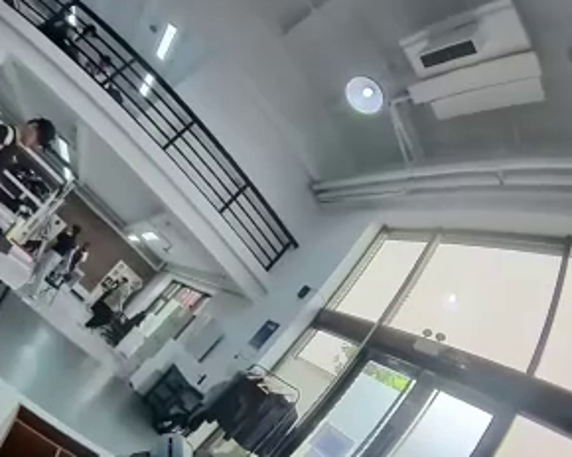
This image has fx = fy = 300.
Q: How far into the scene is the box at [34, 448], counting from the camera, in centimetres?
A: 26.0 cm
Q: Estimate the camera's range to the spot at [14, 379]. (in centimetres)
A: 133.7 cm
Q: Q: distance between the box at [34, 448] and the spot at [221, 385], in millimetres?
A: 3246 mm
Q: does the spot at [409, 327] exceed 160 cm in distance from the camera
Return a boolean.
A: True
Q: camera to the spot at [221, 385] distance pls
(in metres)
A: 3.133 m
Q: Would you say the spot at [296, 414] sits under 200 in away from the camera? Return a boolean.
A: True
